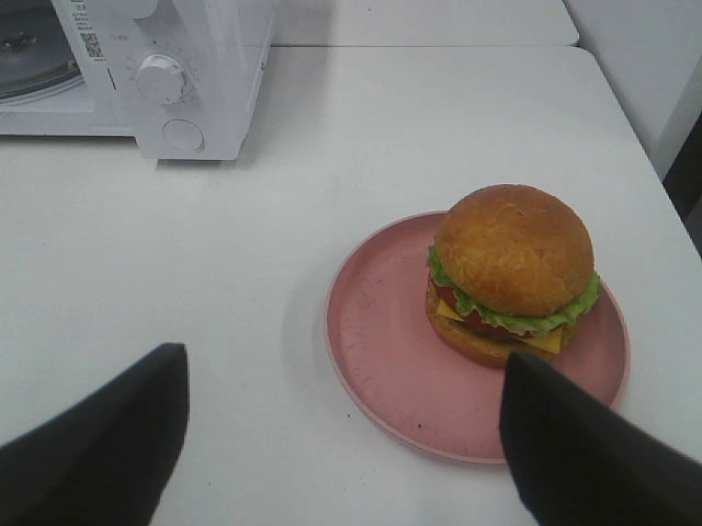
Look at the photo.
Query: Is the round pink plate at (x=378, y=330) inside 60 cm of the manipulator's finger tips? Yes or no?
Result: yes
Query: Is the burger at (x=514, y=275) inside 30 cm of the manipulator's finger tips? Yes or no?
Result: yes
